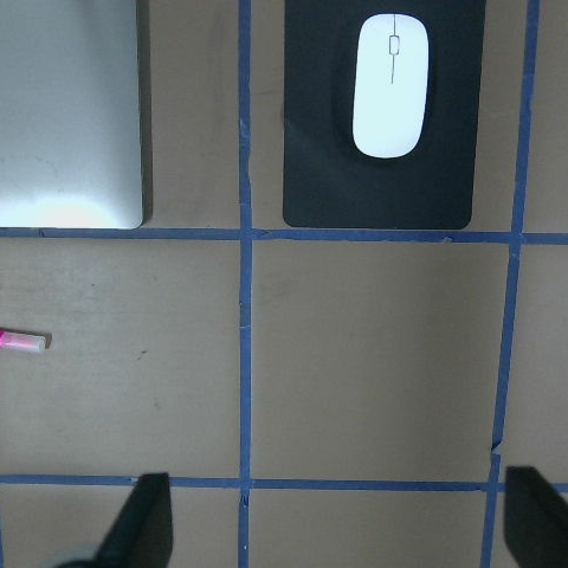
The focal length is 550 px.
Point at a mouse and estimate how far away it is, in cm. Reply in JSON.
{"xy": [392, 47], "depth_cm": 44.1}
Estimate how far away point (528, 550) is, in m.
0.131
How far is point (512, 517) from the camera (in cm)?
14.1
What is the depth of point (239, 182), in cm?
47.9
